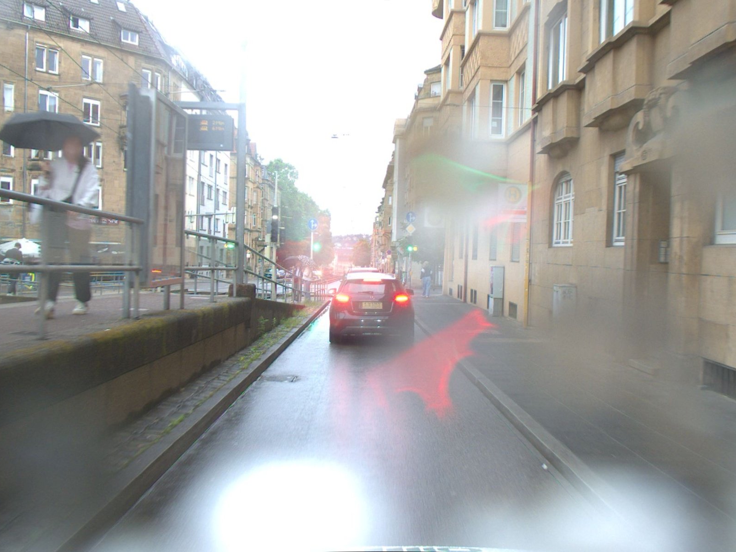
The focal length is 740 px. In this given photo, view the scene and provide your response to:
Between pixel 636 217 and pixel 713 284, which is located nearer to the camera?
pixel 713 284

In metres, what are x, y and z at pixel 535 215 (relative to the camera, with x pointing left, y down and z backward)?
(-4.36, -1.50, -19.22)

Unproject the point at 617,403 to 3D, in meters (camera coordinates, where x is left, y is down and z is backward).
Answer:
(-2.76, 1.34, -8.15)

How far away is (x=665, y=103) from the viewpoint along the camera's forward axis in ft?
33.5

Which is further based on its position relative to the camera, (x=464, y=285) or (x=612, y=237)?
(x=464, y=285)

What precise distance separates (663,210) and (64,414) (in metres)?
8.85

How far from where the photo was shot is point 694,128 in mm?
9480

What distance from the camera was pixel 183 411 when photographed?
23.8 ft

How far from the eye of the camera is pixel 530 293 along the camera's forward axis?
1896 centimetres

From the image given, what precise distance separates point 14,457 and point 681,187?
953 centimetres

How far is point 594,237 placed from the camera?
556 inches

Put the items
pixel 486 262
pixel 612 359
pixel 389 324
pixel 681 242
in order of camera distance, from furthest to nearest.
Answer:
1. pixel 486 262
2. pixel 389 324
3. pixel 612 359
4. pixel 681 242

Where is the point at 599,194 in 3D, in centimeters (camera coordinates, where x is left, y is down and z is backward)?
(-437, -146, -1392)

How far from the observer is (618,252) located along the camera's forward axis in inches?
503

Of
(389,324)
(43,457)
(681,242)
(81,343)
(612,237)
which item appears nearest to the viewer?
(43,457)

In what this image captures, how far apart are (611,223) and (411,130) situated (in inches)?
2498

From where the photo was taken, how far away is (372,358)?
1298 cm

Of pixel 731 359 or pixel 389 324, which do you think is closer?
pixel 731 359

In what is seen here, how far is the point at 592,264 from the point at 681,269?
346cm

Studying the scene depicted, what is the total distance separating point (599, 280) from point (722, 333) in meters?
4.83

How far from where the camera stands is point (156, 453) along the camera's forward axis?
5687mm

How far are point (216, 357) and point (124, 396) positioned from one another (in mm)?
3870

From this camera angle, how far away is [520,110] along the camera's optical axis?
2200 cm
